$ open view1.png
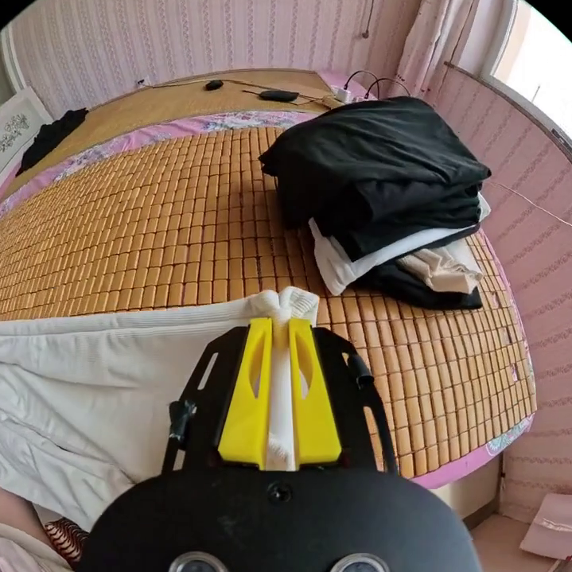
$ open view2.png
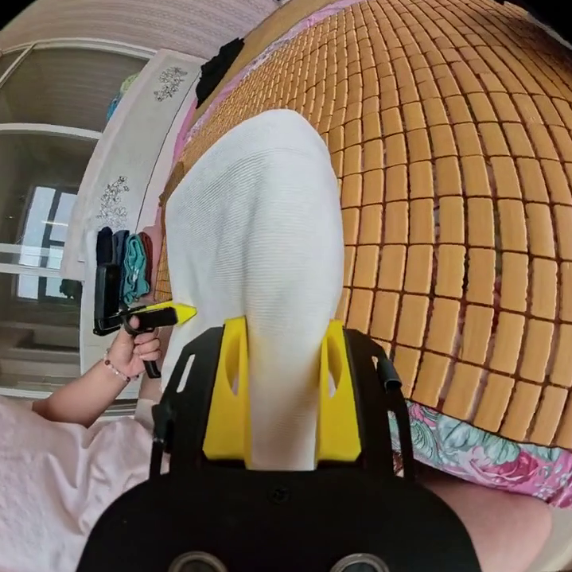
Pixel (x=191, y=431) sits 56 mm from the camera.
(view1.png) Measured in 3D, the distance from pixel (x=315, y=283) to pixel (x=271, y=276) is 61 mm.
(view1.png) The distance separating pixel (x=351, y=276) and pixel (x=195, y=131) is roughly 597 mm.
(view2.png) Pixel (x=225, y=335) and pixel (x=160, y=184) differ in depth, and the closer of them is pixel (x=225, y=335).
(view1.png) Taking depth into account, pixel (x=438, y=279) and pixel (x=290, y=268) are 209 mm apart.
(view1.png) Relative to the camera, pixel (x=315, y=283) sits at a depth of 307 mm.
